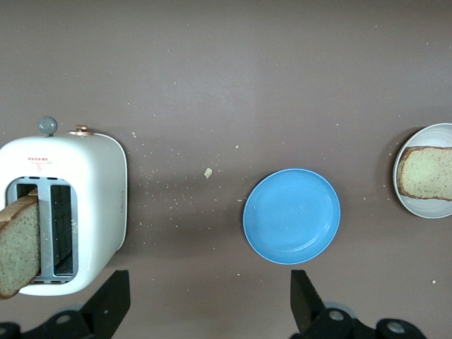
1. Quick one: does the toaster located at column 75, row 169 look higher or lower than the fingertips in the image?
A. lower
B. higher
B
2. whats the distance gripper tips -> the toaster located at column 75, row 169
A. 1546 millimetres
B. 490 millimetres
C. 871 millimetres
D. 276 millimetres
D
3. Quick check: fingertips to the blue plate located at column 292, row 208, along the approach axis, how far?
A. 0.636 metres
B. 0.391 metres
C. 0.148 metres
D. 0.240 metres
B
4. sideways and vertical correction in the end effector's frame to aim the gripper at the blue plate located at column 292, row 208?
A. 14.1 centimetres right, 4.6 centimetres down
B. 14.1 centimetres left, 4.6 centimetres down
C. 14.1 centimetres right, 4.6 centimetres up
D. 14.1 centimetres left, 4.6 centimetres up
A
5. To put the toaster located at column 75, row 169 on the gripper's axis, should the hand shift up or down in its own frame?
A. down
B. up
B
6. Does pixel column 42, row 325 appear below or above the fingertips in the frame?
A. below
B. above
A
